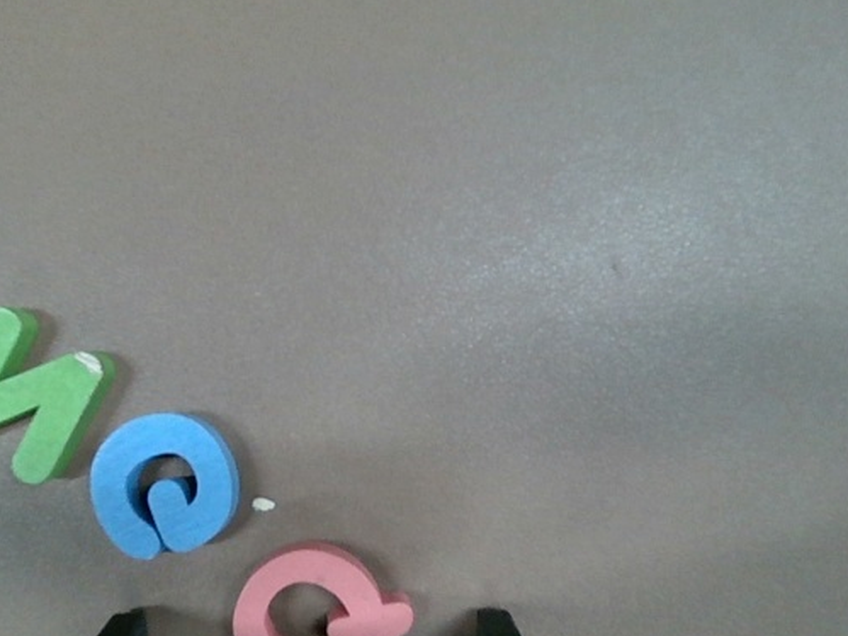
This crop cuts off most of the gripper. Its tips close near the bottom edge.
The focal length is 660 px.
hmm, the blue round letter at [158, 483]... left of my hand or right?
left
